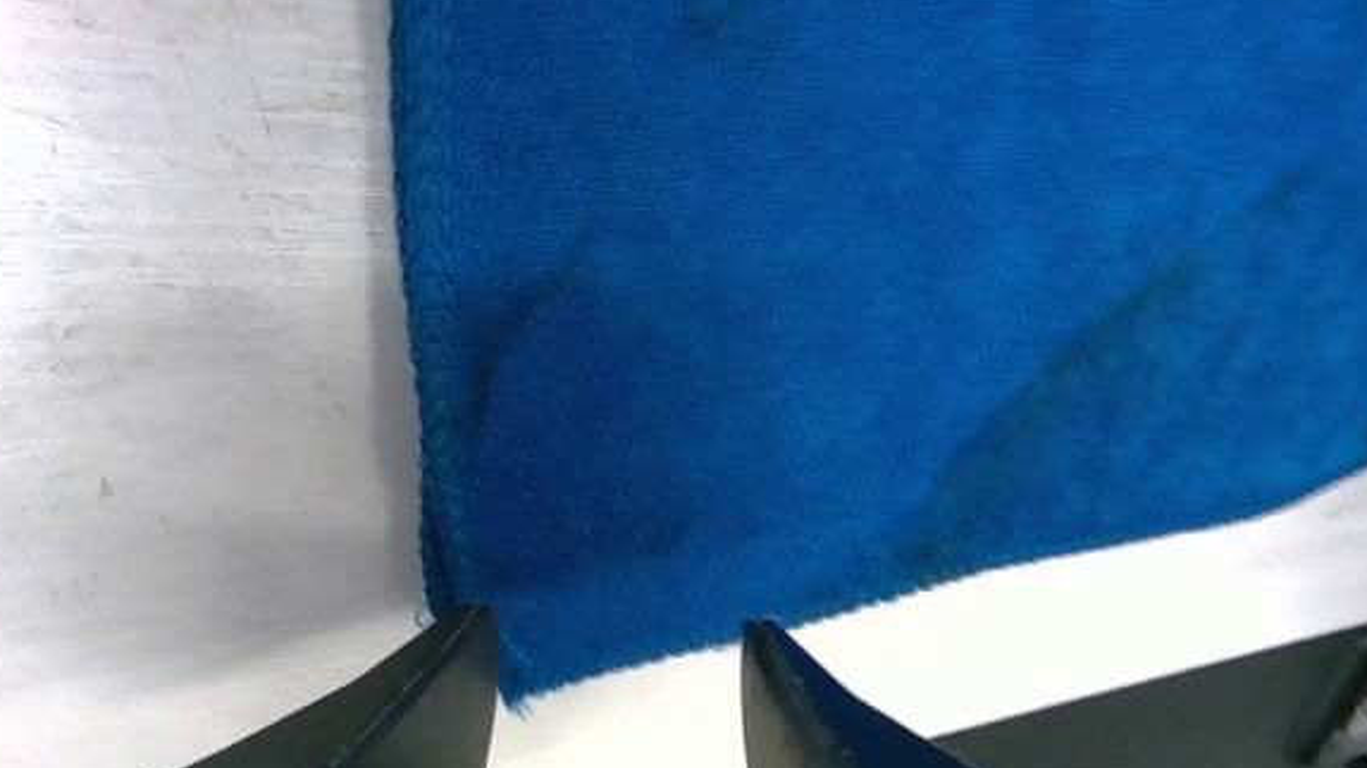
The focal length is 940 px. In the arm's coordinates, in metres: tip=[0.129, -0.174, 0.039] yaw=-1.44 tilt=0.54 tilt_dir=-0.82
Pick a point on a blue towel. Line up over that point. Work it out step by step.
Blue towel: at (850, 275)
Going straight down, the gripper lands at: (569, 566)
Offset right in the image ≈ 0.052 m
Offset up in the image ≈ 0.045 m
Image right, in the arm's axes = (cos(yaw), sin(yaw)) = (cos(-1.44), sin(-1.44)) = (0.130, -0.991)
Image up, in the arm's axes = (-sin(yaw), cos(yaw)) = (0.991, 0.130)
Move = offset right * image right + offset up * image up = 0.052 * (0.130, -0.991) + 0.045 * (0.991, 0.130) = (0.051, -0.046) m
Target = tip + move = (0.129, -0.174) + (0.051, -0.046) = (0.180, -0.220) m
Length of the move = sqrt(0.051^2 + (-0.046)^2) = 0.069 m
Already lined up (within 0.02 m)? 0.069 >= 0.02, so no
